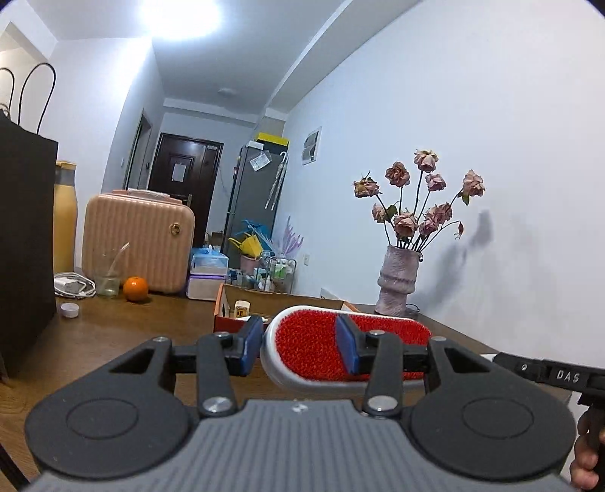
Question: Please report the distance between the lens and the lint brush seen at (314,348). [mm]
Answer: About 134 mm from the camera.

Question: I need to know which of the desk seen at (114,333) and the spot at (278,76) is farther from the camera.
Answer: The spot at (278,76) is the more distant one.

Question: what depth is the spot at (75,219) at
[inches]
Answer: The camera is 23 in from the spot at (75,219).

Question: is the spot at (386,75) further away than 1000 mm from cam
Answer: Yes.

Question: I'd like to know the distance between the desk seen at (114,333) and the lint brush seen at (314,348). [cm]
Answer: I'd say 45 cm.

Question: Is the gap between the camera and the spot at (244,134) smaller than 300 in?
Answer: Yes.

